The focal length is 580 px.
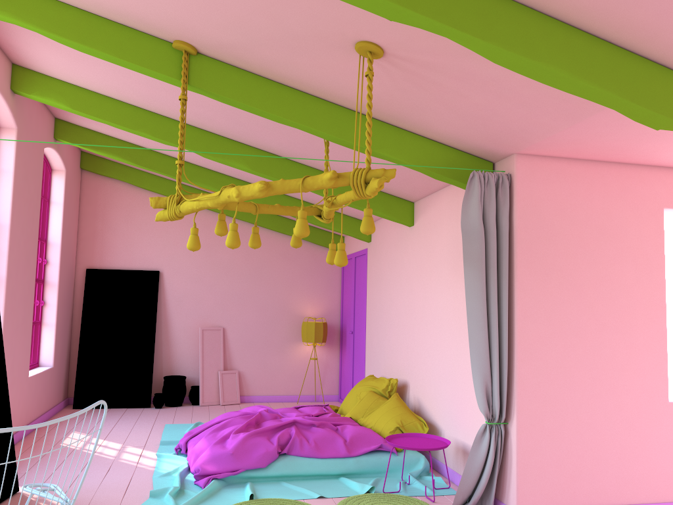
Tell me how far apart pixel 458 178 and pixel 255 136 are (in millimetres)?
2371

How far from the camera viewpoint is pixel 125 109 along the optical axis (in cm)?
634

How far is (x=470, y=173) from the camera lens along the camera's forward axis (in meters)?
5.01

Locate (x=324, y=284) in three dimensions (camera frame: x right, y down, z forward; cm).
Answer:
(-21, 45, 1047)

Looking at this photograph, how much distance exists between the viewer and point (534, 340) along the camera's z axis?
465cm

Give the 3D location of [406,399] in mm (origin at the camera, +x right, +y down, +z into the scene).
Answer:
(839, 1680, 6986)

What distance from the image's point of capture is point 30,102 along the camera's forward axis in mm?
6804

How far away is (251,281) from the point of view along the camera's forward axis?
10174 mm

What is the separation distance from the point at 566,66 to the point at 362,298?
6.47m

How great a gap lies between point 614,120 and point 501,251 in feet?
4.28

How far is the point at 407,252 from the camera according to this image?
716 cm

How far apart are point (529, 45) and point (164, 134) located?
4.54 metres

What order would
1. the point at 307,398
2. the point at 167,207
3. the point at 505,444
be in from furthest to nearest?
1. the point at 307,398
2. the point at 505,444
3. the point at 167,207

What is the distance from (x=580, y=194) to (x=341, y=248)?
2.15 metres

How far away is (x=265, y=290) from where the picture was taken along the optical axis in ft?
33.5

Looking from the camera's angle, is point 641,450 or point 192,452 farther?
point 192,452

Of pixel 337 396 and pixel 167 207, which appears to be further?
pixel 337 396

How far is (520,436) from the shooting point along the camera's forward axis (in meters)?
4.56

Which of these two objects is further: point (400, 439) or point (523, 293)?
point (400, 439)

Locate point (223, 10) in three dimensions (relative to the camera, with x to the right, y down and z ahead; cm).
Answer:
(-74, -163, 382)

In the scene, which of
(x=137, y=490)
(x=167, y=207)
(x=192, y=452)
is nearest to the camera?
(x=167, y=207)

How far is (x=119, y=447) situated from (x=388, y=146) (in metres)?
4.61

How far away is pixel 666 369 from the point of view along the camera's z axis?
16.1 feet
